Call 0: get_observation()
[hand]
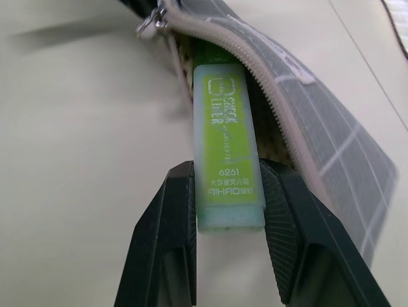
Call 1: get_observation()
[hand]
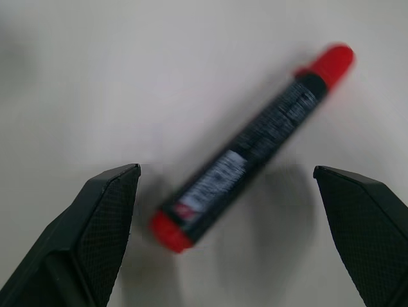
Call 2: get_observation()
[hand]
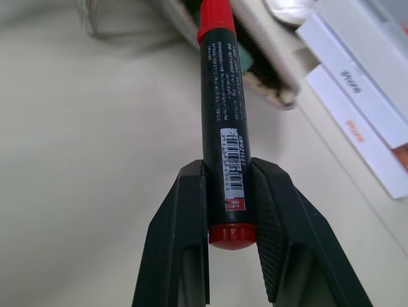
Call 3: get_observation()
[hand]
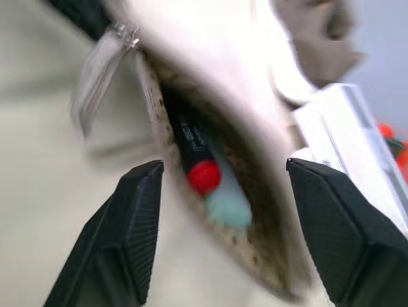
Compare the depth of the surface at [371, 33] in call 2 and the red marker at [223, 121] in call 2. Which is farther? the surface at [371, 33] in call 2
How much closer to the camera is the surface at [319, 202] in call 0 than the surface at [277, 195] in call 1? 43 millimeters
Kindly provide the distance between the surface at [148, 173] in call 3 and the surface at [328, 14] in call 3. 412 millimeters
